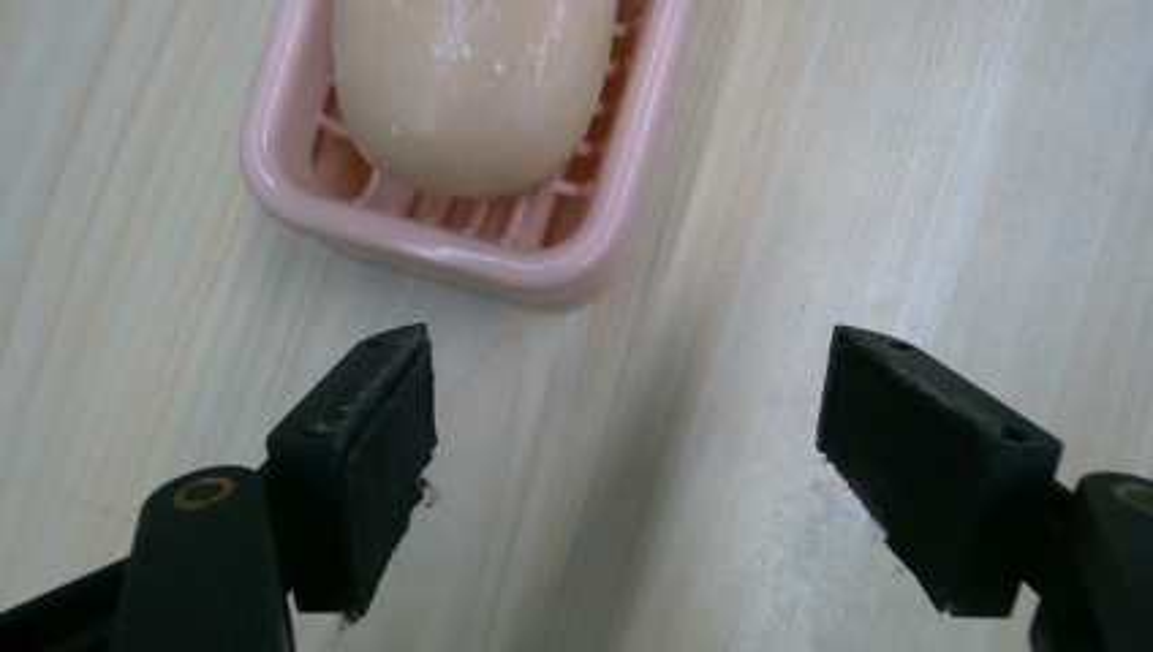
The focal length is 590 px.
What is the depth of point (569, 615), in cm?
14.5
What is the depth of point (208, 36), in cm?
16.1
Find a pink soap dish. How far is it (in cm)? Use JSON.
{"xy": [534, 245], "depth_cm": 12.8}
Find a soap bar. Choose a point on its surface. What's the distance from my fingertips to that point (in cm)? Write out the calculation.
Where the fingertips would meet: at (627, 365), depth: about 11.4 cm
Soap bar: at (469, 74), depth: about 11.0 cm
Forward = object depth - fingertip depth = 11.0 - 11.4 = -0.4 cm
Right of the fingertips: about -3.0 cm
Down from the fingertips: about -5.4 cm
Distance = sqrt(forward^2 + right^2 + down^2) = sqrt((-0.4)^2 + (-3.0)^2 + (-5.4)^2) = 6.2 cm
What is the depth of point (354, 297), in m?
0.15
